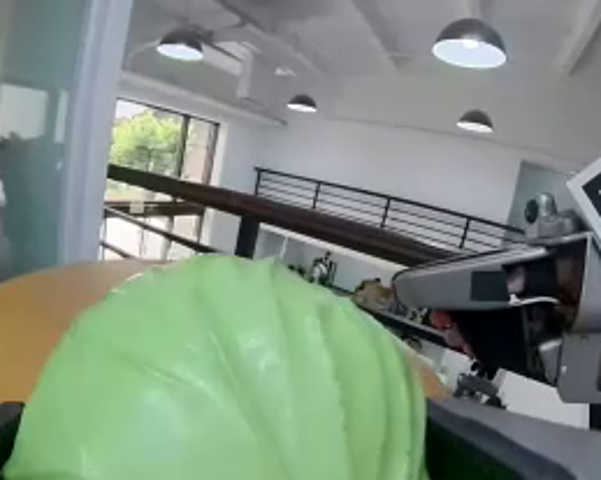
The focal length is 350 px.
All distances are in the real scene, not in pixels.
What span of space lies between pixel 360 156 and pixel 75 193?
610.2cm

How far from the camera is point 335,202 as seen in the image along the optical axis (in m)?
7.025

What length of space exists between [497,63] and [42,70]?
2804mm

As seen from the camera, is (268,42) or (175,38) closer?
(175,38)

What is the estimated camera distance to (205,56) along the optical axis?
14.723ft

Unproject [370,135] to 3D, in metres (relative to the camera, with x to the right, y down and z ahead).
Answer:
(1.363, -1.974, 6.647)

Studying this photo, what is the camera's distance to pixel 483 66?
237.1cm

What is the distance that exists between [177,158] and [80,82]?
5.288 meters

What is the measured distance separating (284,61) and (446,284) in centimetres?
536.5

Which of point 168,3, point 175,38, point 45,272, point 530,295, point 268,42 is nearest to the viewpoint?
point 530,295

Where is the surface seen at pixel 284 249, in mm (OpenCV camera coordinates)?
(-301, 177, 6680)

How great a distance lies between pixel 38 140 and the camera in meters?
1.245

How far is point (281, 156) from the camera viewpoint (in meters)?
7.297

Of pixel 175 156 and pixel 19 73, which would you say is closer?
pixel 19 73

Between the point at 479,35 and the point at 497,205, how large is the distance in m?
4.708

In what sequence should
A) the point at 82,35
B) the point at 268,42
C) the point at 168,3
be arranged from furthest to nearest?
the point at 268,42 → the point at 168,3 → the point at 82,35

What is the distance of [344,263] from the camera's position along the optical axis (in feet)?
21.235

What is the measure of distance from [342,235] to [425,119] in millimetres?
5985

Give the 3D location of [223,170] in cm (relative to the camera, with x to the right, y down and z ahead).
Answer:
(-149.4, -139.9, 675.8)

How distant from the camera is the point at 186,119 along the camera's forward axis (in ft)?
19.816

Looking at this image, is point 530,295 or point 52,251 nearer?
point 530,295

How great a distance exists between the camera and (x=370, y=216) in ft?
22.470

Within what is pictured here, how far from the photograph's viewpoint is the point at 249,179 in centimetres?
722.1
